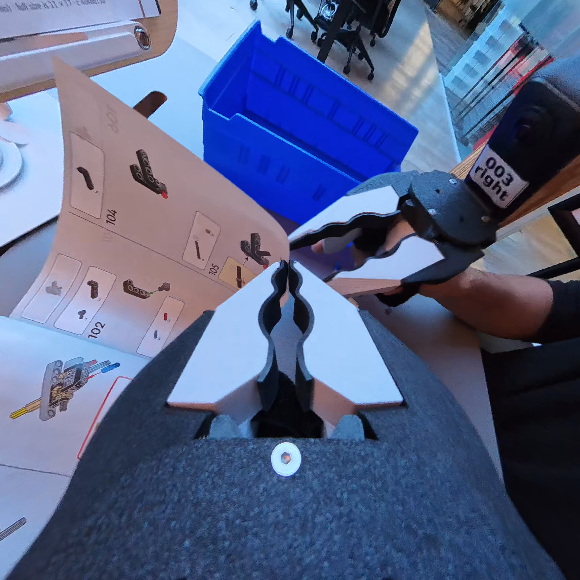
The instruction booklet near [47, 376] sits 159 millimetres from the camera.
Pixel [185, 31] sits 1699 millimetres from the camera.
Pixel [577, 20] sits 2398 millimetres from the camera.
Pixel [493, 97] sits 3416 millimetres from the camera.
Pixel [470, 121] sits 3511 millimetres from the camera.
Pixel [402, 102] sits 2814 millimetres from the camera.
